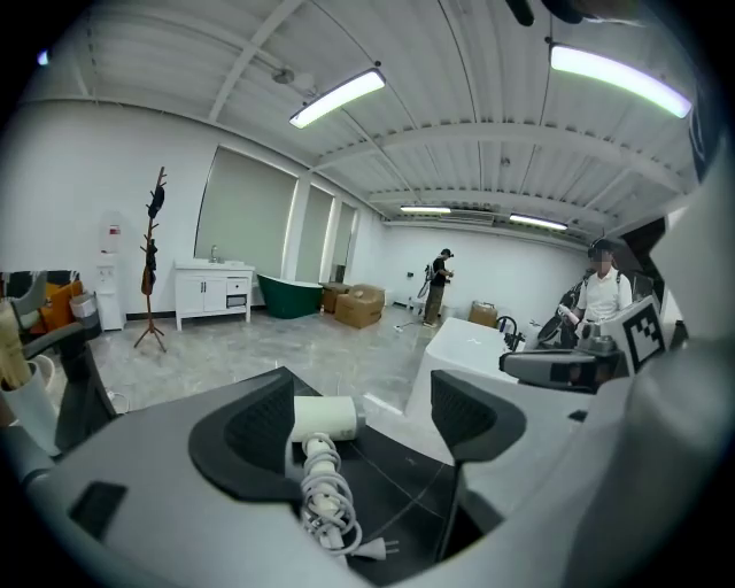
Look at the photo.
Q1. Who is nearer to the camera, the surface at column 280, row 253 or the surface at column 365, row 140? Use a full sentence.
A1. Looking at the surface at column 280, row 253 and the surface at column 365, row 140, the camera sits closer to the surface at column 365, row 140.

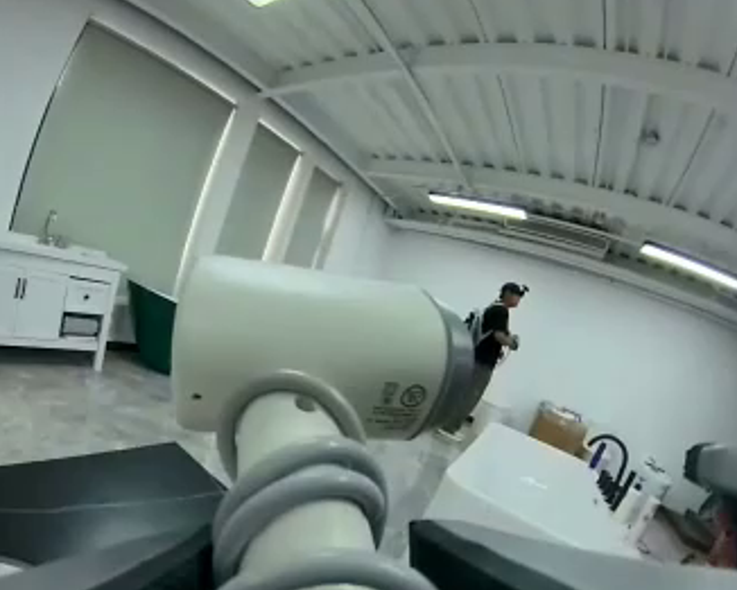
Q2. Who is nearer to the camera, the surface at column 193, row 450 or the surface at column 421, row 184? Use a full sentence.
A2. Looking at the surface at column 193, row 450 and the surface at column 421, row 184, the camera sits closer to the surface at column 193, row 450.

